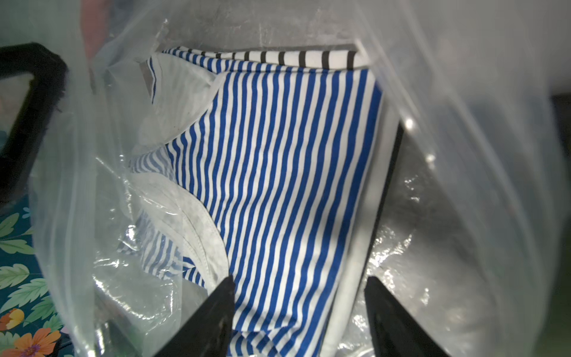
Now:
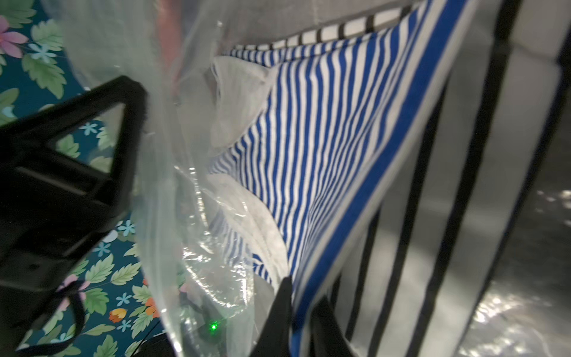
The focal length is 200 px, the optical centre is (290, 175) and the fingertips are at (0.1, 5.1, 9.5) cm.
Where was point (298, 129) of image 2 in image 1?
[242, 131]
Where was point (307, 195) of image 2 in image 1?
[247, 191]
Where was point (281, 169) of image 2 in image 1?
[223, 166]
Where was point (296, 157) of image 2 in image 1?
[238, 155]
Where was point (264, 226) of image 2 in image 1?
[199, 225]
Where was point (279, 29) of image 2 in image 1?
[226, 42]
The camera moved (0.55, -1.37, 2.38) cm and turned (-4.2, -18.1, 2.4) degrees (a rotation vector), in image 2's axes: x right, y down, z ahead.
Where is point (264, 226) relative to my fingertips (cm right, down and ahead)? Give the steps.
Match in image 1: (199, 225)
Lens distortion: small
Without the rotation = (199, 225) rotated by (4.2, 18.1, -2.4) degrees = (270, 208)
Disparity in y = 208 - 226 = -18 px
Pixels from centre = 208 - 175 = 33 px
Depth = (focal length · move down - pixels from centre · move ahead) / disparity = (200 · (-1.37) - 33 · 2.38) / (-18) = (-274 - 78.54) / (-18) = -352.54 / (-18) = 19.6 cm
Right of the camera ≈ -2.6 cm
Down from the camera ≈ 4.7 cm
Offset = (right, down, depth) - fingertips = (-2.6, 4.7, 19.6) - (0.1, 5.1, 9.5) = (-2.7, -0.4, 10.1) cm
Between the fingers? no
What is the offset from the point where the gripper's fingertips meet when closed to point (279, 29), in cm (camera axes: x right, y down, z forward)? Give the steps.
Match in image 1: (226, 42)
Lens distortion: small
Without the rotation = (226, 42) rotated by (4.2, 18.1, -2.4) degrees = (284, 29)
Disparity in x = 284 - 279 = 5 px, too small to triangulate
Depth ≈ 15.8 cm
Right of the camera ≈ -0.9 cm
Down from the camera ≈ -10.7 cm
Offset = (right, down, depth) - fingertips = (-0.9, -10.7, 15.8) - (0.1, 5.1, 9.5) = (-1.0, -15.8, 6.3) cm
Between the fingers? no
